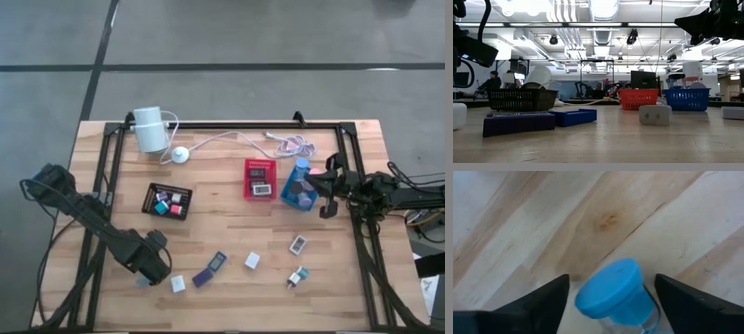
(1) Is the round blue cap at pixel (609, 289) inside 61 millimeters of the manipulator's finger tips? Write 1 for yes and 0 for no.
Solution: 1
